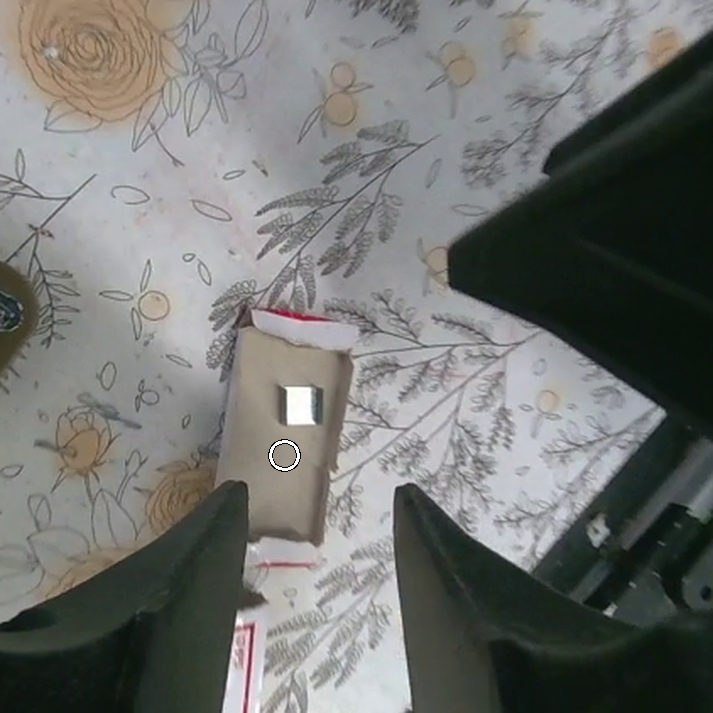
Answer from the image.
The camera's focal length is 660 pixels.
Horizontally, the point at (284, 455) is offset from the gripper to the left.
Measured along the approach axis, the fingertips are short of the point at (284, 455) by 5 cm.
